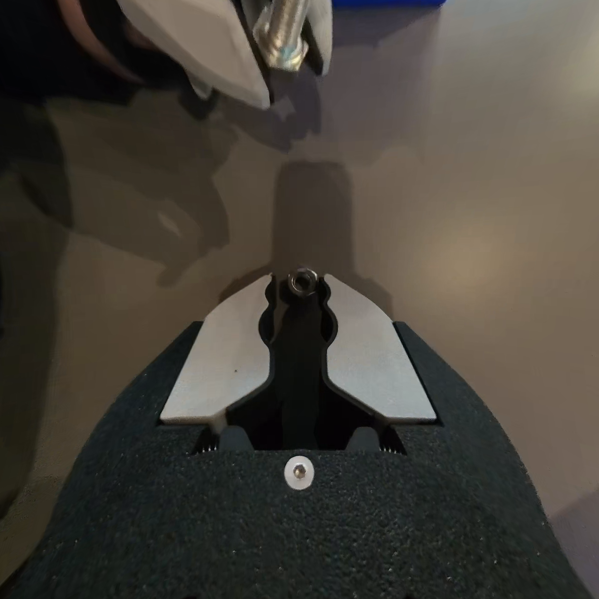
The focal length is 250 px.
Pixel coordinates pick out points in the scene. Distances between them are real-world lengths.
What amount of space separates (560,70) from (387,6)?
142mm

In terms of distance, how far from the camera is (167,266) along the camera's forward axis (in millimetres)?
151

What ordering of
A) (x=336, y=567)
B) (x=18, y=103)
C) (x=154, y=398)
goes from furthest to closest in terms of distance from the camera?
(x=18, y=103), (x=154, y=398), (x=336, y=567)

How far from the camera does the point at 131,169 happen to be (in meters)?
0.17

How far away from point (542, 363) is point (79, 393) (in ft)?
0.82

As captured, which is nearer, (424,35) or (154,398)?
(154,398)

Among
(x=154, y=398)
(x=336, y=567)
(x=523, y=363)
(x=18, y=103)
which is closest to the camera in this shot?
(x=336, y=567)

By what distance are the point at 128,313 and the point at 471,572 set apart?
0.545ft

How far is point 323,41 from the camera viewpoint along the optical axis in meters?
0.08

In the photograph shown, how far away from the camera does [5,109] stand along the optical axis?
0.18m

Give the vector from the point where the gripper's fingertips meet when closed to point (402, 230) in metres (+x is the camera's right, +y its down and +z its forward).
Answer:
(0.065, -0.033, 0.015)

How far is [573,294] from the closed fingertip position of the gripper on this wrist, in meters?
0.16

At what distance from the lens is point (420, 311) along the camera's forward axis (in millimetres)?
145

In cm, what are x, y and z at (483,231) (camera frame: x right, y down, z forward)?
(11.5, -4.2, 15.7)

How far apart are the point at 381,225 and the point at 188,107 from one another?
16.2 cm

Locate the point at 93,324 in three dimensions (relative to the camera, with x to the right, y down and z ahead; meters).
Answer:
(-0.116, 0.014, 0.142)

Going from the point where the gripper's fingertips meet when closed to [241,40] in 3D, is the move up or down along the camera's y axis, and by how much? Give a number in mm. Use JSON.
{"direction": "up", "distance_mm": 69}

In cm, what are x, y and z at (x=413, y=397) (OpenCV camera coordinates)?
(3.0, 2.6, 6.6)

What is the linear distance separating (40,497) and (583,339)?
0.29 metres

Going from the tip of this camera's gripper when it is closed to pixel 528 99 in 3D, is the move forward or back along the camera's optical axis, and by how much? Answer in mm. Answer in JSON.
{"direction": "forward", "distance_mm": 41}

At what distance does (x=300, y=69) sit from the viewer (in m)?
0.19

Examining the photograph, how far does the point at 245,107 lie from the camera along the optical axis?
18.1cm

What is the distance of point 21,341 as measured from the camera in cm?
13.9

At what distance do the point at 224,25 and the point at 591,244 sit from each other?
0.22m

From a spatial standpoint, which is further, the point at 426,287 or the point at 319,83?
the point at 319,83

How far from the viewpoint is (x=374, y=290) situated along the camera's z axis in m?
0.15
